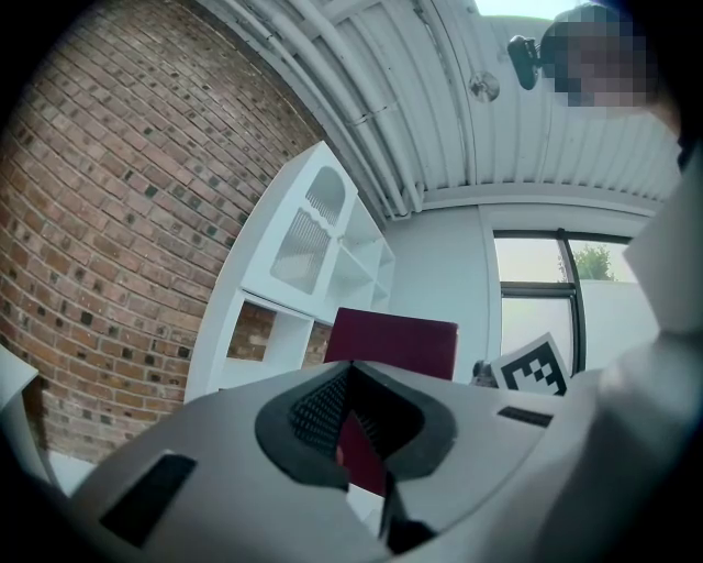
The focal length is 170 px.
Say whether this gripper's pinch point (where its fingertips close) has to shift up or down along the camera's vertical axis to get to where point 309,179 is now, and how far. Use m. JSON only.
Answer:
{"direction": "up", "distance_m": 0.403}

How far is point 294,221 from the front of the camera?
49.4 centimetres

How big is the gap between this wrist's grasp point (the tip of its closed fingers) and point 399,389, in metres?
0.04

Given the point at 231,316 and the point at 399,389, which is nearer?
the point at 399,389

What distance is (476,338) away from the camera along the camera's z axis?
1.03 metres

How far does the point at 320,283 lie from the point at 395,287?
1.05 m

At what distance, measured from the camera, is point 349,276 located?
1.02 meters

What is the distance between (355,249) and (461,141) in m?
1.42

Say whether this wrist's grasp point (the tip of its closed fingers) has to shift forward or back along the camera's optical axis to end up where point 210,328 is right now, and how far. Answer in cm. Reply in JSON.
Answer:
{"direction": "forward", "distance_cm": 26.6}

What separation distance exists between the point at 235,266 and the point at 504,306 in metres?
1.93

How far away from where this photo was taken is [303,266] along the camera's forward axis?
53.5 cm

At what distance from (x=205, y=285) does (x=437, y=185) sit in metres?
2.14

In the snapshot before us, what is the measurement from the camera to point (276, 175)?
0.73 meters

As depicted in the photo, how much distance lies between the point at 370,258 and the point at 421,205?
3.107 feet

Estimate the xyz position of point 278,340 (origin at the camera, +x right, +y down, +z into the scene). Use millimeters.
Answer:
(-298, 247, 621)

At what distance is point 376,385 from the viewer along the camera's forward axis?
79mm

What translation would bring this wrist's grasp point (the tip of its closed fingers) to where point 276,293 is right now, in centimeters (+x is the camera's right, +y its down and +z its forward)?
(-21.8, -1.6, 32.8)

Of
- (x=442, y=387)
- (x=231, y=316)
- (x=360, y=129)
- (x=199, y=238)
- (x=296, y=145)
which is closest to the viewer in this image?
(x=442, y=387)

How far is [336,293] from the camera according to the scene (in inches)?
42.11

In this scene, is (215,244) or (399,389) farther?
(215,244)

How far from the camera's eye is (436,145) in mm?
1196

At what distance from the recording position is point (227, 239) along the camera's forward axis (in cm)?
57.3

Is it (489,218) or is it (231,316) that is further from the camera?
(489,218)

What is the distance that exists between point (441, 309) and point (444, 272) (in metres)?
0.34

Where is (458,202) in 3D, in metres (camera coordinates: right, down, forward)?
(1.115, -0.804, 1.468)

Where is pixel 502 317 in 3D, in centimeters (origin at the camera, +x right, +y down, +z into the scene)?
(135.6, 33.8, 117.0)

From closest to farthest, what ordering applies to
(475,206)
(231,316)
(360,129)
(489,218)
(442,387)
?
1. (442,387)
2. (231,316)
3. (360,129)
4. (489,218)
5. (475,206)
